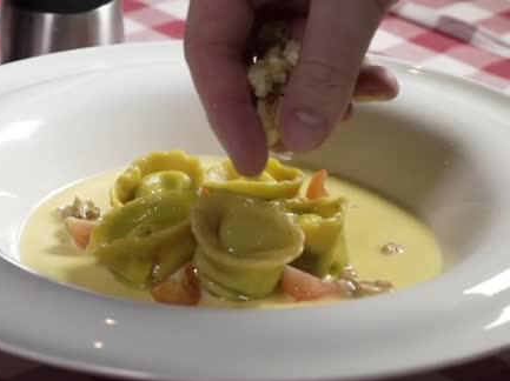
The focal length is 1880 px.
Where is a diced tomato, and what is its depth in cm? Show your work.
Location: (305, 285)
Edges: (282, 279), (336, 294)
Apparent size = √((336 − 282)² + (294 − 279)²) = 56 px
Physical size ≈ 2.1 cm
Depth = focal length × physical size ÷ apparent size = 1880 × 2.1 ÷ 56 = 70.5 cm
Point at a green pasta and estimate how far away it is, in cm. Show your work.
Location: (146, 238)
Edges: (103, 262), (196, 198)
Apparent size = √((196 − 103)² + (262 − 198)²) = 113 px
Physical size ≈ 4.4 cm
Depth = focal length × physical size ÷ apparent size = 1880 × 4.4 ÷ 113 = 73.2 cm
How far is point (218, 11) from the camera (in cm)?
73.9
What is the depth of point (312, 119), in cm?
66.8
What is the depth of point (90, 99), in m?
0.820
